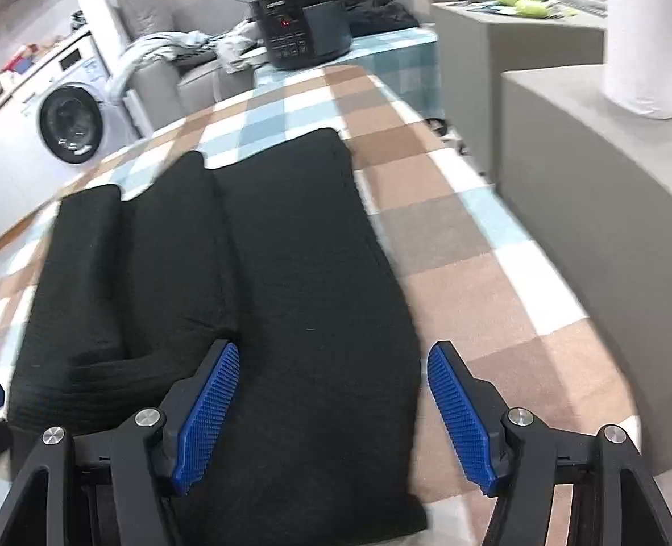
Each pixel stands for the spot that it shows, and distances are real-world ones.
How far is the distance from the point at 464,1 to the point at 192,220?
1017mm

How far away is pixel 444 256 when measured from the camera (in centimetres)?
22.4

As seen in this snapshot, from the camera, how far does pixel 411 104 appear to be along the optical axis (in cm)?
108.9

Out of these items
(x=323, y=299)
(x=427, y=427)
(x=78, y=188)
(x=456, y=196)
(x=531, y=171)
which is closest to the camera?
(x=427, y=427)

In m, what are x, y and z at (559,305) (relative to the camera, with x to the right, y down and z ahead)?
(0.134, 0.021, 0.176)

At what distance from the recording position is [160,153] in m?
0.51

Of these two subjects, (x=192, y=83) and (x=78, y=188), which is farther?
(x=192, y=83)

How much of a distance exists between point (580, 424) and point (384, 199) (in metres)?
0.22

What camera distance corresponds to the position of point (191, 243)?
10.55 inches

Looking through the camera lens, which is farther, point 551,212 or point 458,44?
point 458,44

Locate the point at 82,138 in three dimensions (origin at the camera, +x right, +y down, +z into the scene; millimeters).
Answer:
(-1621, -840, 1648)

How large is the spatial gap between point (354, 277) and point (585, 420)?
164 millimetres

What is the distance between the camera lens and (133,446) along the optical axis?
63mm

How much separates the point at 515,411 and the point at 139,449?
92 millimetres

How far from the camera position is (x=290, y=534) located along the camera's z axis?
0.12m

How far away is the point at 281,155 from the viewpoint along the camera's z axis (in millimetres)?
339

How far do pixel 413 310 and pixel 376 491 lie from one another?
107 millimetres

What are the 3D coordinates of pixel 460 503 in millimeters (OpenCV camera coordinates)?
(58, 108, 127)

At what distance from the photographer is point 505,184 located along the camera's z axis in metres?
0.38

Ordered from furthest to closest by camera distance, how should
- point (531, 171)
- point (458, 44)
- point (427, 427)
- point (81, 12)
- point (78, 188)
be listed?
point (81, 12)
point (458, 44)
point (78, 188)
point (531, 171)
point (427, 427)

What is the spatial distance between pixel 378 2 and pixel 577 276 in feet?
4.87

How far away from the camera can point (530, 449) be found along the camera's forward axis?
62mm

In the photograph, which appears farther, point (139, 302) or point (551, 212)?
point (551, 212)
